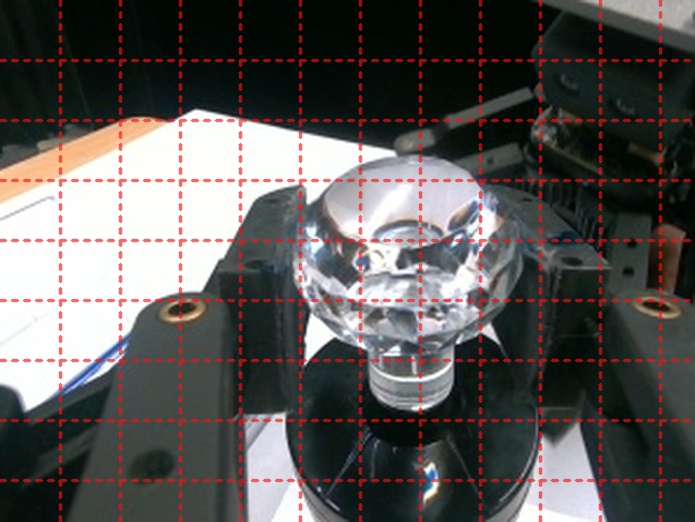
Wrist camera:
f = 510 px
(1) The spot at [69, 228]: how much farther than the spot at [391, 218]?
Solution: Around 31.5 centimeters, I think.
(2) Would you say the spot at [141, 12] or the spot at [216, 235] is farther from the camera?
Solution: the spot at [141, 12]
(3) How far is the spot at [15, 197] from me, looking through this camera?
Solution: It's about 44.0 centimeters away.
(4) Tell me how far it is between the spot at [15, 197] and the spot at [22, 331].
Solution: approx 18.6 centimeters
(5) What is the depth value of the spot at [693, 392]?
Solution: Approximately 5.8 centimeters.
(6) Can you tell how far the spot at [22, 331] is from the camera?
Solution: Close to 30.7 centimeters.
